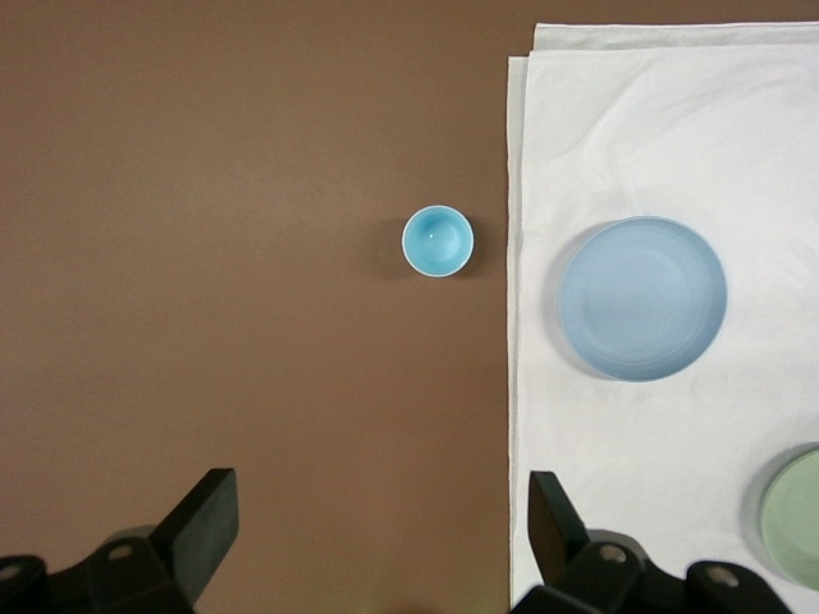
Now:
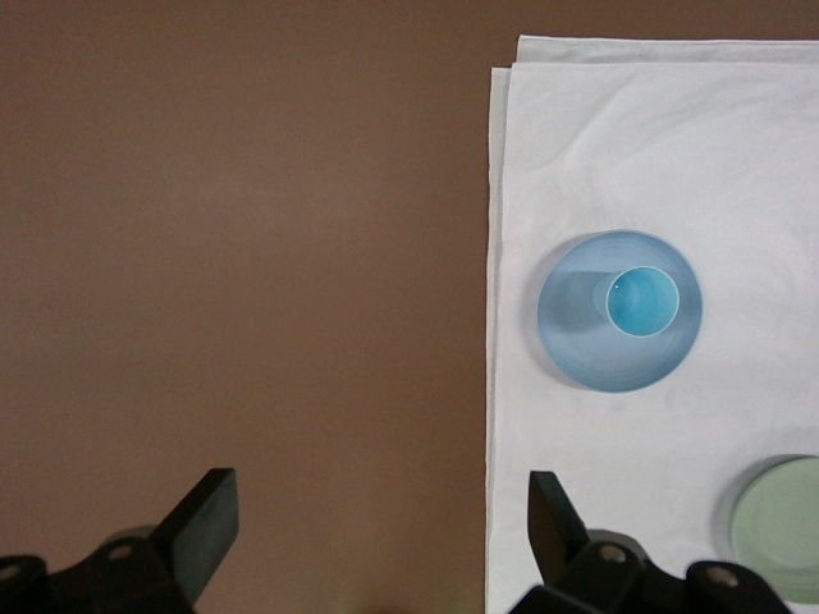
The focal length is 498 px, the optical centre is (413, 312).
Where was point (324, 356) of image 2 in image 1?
[344, 350]
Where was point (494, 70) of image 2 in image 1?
[511, 60]
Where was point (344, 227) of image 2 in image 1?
[363, 219]
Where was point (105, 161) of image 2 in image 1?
[121, 159]
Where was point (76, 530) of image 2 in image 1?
[95, 532]
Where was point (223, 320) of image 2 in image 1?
[241, 316]
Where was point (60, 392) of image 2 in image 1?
[78, 392]
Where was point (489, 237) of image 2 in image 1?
[509, 227]
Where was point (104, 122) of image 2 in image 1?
[120, 119]
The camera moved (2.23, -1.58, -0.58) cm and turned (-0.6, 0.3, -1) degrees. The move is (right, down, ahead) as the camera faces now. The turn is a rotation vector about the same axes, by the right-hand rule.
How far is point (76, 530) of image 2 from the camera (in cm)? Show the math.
Match in image 1: (95, 532)
Lens distortion: small
With the camera's turn undone = (95, 532) rotated by (0.6, -0.3, 1) degrees = (89, 521)
Shift in x = 89 - 76 = 13 px
Pixels from centre = 89 - 413 = -324 px
Depth = (focal length * move right - pixels from centre * move ahead) / shift = (498 * 2.23 - (-324) * (-0.58)) / 13 = (1110.54 - 187.92) / 13 = 922.62 / 13 = 71.0 cm
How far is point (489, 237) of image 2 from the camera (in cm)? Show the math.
Match in image 1: (509, 227)
Lens distortion: small
With the camera's turn undone = (509, 227) rotated by (0.6, -0.3, 1) degrees = (508, 223)
Shift in x = 508 - 489 = 19 px
Pixels from centre = 508 - 413 = 95 px
Depth = (focal length * move right - pixels from centre * move ahead) / shift = (498 * 2.23 - 95 * (-0.58)) / 19 = (1110.54 - (-55.1)) / 19 = 1165.64 / 19 = 61.3 cm
